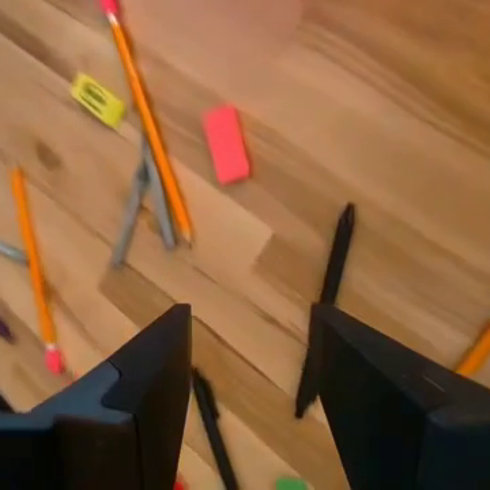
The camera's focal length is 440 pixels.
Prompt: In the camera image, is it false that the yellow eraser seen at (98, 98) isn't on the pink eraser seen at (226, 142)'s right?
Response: No

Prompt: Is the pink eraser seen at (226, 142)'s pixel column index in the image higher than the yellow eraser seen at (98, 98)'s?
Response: Yes

